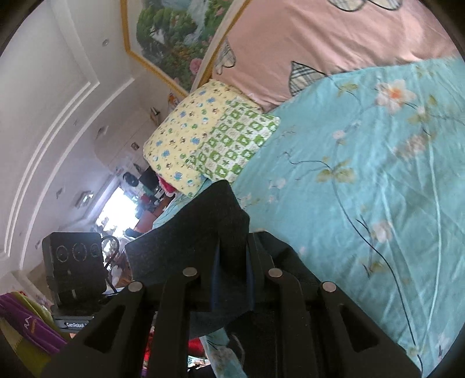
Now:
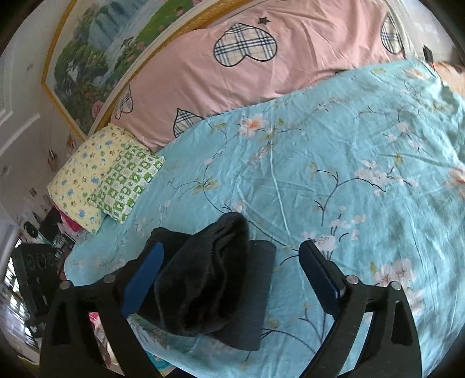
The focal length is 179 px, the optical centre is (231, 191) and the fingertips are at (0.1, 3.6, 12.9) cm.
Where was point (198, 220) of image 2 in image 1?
[320, 228]
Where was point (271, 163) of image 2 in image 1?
[432, 171]
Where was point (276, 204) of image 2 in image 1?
[434, 258]
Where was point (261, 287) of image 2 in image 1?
out of view
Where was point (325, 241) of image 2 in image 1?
out of view
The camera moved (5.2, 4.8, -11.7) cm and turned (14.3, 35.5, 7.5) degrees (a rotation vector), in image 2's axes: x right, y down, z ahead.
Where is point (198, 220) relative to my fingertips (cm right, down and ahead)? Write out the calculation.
In image 1: (320, 228)
Lens distortion: large, but it has little effect on this depth
With the camera's turn undone = (320, 228) rotated by (-14.3, -35.5, -7.5) degrees = (211, 268)
Shift in y = 268 - 220 = 48 px
Pixels from centre = 268 - 191 = 77 px
Depth = (focal length * move down - pixels from centre * move ahead) / shift = (179 * 4.8 - 77 * (-11.7)) / 48 = (859.2 - (-900.9)) / 48 = 1760.1 / 48 = 36.7 cm
Right of the camera ~ -6.7 cm
Down from the camera ~ 6.1 cm
Offset = (right, down, depth) - fingertips = (-6.7, 6.1, 36.7) - (0.1, 3.6, 12.9) = (-6.8, 2.5, 23.8) cm
Between the fingers? no
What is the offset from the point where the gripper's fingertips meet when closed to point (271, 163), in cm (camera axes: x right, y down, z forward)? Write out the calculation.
In image 1: (432, 171)
Lens distortion: too large to triangulate
Depth ~ 34.5 cm
Right of the camera ~ 8.0 cm
Down from the camera ~ -5.5 cm
Offset = (right, down, depth) - fingertips = (8.0, -5.5, 34.5) - (0.1, 3.6, 12.9) = (7.9, -9.1, 21.6) cm
Between the fingers? no
